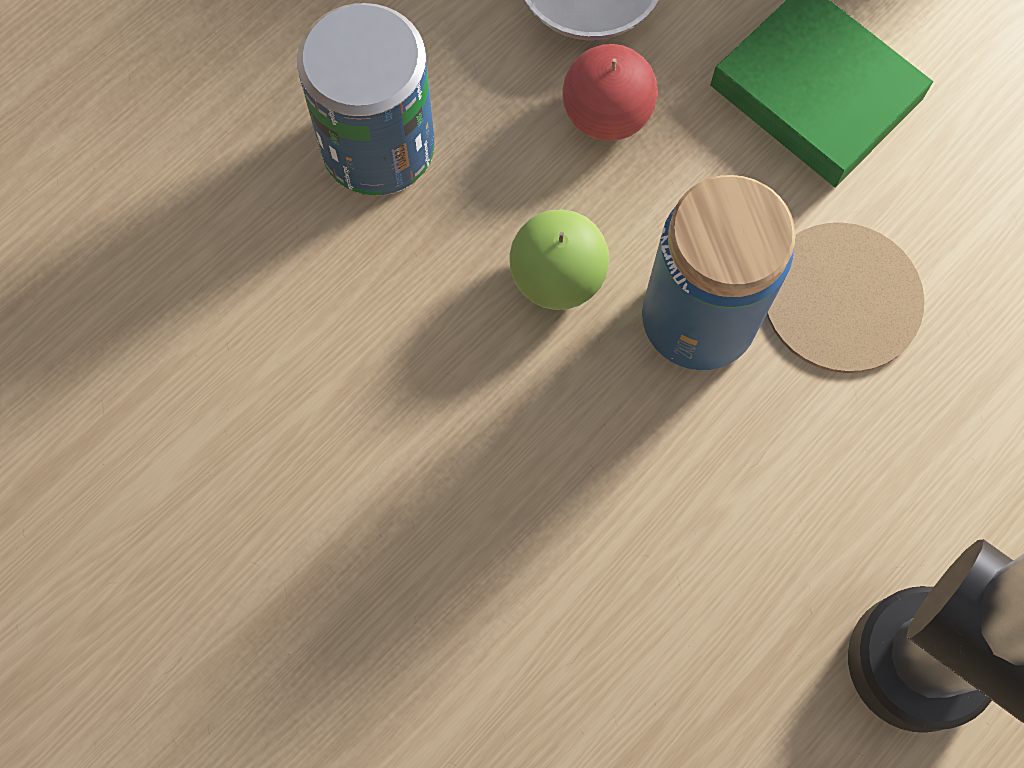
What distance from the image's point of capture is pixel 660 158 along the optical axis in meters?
0.853

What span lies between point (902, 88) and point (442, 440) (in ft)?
1.222

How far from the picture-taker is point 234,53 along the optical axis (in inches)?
34.47

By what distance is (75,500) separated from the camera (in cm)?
78.0

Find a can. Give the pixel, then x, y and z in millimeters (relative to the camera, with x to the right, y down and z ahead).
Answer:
[368, 97], at (-81, -162, 741)

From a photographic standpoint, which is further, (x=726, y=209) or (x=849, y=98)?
(x=849, y=98)

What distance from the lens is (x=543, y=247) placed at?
30.43 inches

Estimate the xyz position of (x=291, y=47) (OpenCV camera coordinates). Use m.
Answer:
(-0.148, -0.225, 0.877)

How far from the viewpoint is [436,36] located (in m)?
0.880

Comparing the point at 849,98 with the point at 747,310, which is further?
the point at 849,98

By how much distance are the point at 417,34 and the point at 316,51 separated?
5.9cm

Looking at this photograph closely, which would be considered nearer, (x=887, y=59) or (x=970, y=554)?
(x=970, y=554)

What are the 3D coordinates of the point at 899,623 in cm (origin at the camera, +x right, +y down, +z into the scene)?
(21.5, 13.3, 72.5)

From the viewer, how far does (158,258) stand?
0.829 m

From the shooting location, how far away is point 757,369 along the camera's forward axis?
0.808 m

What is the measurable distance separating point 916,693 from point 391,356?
36.1 cm

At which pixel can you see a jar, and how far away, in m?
(717, 271), 0.686 m

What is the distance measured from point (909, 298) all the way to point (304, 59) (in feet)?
1.301

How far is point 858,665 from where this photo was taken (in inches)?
28.65
